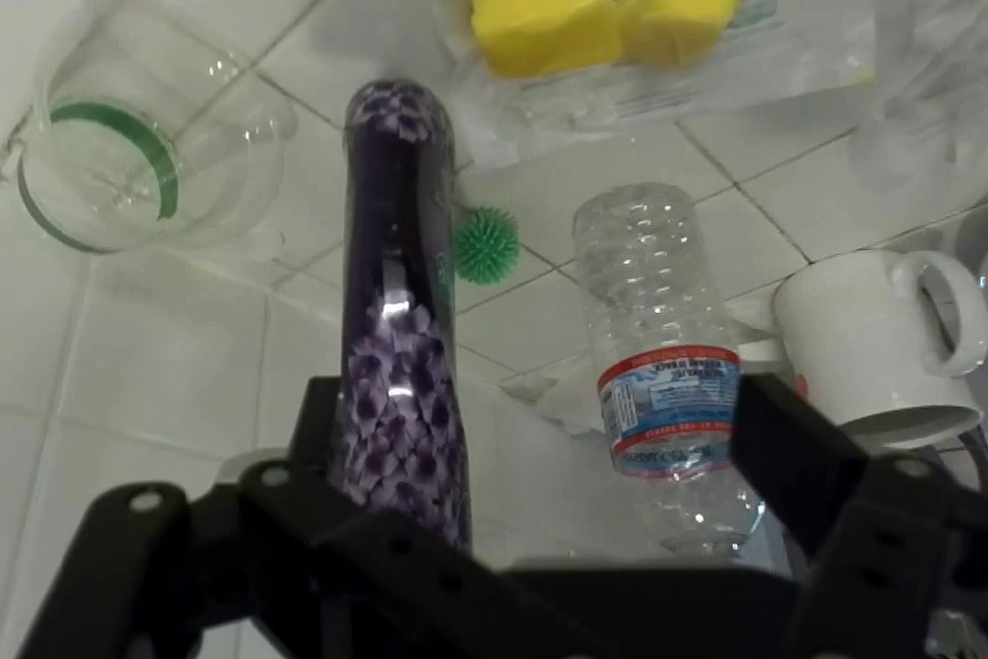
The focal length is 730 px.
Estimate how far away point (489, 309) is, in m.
0.473
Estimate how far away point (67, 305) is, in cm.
35.5
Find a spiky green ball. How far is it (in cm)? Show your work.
Position in the image: (486, 246)
Endpoints: (480, 208), (491, 283)
Apparent size = √((491 − 480)² + (283 − 208)²) = 76 px
Actual size ≈ 3.9 cm
Distance = focal length × actual size / apparent size = 730 × 3.9 / 76 = 37.5 cm
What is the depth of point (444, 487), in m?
0.227
